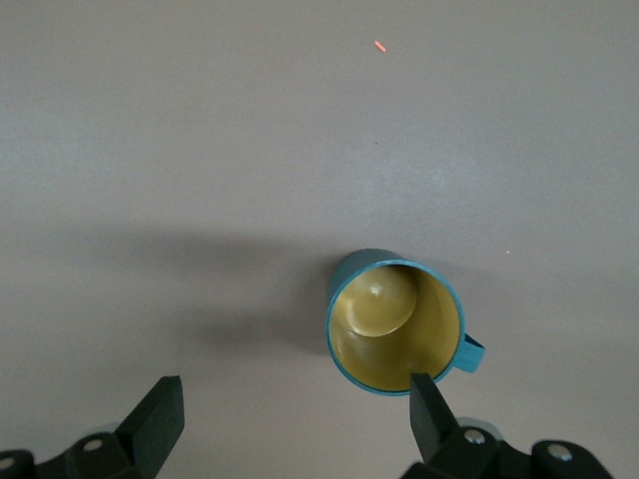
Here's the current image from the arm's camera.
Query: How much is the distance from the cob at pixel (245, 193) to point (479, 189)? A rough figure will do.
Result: I'd need a view that shows the cob, and this one doesn't.
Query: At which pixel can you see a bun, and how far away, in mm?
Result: No bun in view, so I can't say.
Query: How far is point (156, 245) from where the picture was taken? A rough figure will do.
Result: about 309 millimeters
